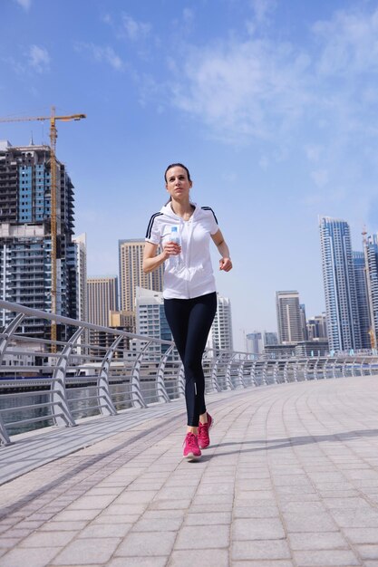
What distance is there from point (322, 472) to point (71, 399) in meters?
3.89

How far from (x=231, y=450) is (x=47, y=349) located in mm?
8310

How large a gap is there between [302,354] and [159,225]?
22978 mm

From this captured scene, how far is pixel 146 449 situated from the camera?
4352 mm

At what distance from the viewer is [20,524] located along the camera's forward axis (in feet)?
7.50

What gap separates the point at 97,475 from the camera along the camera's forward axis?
3.35 metres

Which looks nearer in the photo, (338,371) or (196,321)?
(196,321)

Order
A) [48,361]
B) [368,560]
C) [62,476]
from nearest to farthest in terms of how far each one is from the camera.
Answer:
[368,560], [62,476], [48,361]

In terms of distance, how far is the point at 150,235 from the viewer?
4.11 m

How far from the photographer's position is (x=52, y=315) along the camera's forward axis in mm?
5613

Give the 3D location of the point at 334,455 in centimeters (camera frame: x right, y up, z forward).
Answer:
(102, -120, 372)

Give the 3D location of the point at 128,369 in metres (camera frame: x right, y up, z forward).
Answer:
(-1.01, -1.44, 8.86)

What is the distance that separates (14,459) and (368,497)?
8.74ft

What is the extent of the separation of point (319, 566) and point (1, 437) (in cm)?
369

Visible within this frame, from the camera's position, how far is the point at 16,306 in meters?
4.73

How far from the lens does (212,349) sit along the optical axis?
13.6 meters

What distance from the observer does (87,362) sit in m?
7.89

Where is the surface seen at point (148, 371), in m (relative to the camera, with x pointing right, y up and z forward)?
(-0.74, -1.61, 9.70)

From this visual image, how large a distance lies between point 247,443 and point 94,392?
480 cm

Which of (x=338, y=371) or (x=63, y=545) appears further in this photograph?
(x=338, y=371)

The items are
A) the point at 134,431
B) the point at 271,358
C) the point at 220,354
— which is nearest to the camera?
the point at 134,431

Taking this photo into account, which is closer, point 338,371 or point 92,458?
point 92,458

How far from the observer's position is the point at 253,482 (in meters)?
2.94
